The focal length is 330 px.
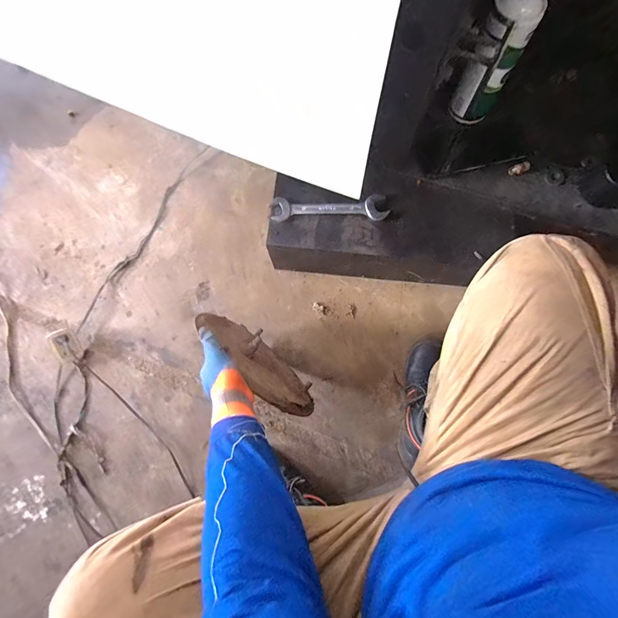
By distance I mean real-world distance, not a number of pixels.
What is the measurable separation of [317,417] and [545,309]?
52.2cm

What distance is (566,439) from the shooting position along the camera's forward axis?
1.221 feet

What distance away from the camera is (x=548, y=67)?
482 mm

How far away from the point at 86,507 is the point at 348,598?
654 mm

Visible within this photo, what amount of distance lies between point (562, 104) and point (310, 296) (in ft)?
1.915

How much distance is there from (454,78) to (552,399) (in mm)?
457

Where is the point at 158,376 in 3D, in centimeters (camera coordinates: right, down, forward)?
(-36.9, 16.4, 80.1)

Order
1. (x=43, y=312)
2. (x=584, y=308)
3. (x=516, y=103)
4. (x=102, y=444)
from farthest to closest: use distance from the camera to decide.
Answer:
(x=43, y=312)
(x=102, y=444)
(x=516, y=103)
(x=584, y=308)

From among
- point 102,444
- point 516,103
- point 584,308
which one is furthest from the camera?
point 102,444

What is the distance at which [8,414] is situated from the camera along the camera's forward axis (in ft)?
2.514

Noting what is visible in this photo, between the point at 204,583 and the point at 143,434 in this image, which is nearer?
the point at 204,583

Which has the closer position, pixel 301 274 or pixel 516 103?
pixel 516 103

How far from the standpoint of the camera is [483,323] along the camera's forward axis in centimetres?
42.7

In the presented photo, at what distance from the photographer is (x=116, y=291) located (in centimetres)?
85.7

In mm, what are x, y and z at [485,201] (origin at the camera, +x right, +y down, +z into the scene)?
(288, -175, 534)

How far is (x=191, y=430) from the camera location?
0.764 metres

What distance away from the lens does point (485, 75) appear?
1.505 feet

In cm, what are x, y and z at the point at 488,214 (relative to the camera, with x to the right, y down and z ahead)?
(30.2, -16.0, 55.1)

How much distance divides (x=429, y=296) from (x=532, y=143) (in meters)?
0.383

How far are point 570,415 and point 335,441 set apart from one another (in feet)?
1.586

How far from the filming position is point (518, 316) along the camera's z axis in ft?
1.304

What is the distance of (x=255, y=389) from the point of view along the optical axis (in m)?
0.520

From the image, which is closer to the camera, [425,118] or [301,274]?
[425,118]
